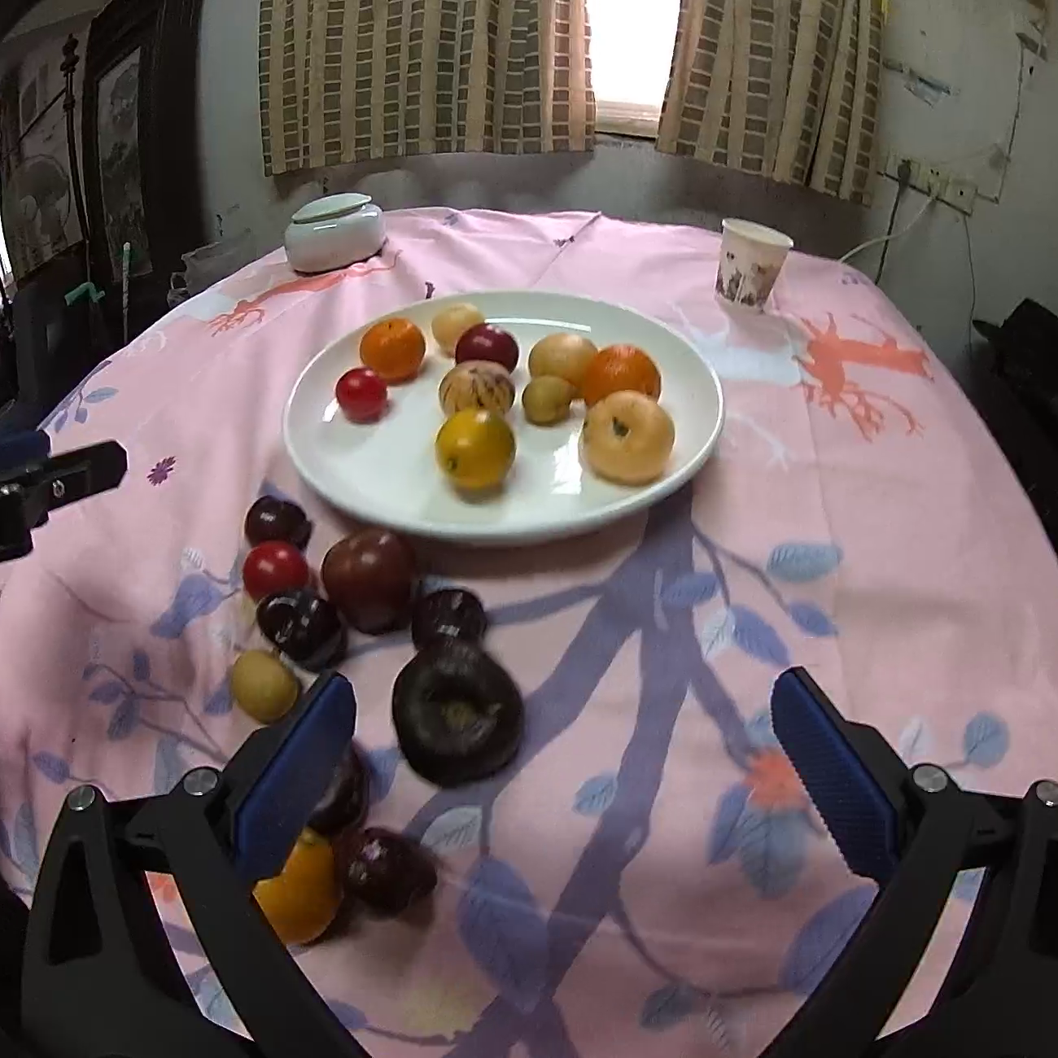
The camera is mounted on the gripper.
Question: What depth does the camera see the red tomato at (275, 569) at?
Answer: 18.6 cm.

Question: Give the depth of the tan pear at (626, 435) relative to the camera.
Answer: 23.6 cm.

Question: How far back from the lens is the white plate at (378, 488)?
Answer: 24.4 cm.

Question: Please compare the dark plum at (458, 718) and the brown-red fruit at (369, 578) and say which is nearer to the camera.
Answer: The dark plum.

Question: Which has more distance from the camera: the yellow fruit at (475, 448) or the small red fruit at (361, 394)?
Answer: The small red fruit.

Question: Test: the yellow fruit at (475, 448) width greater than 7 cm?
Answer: No.

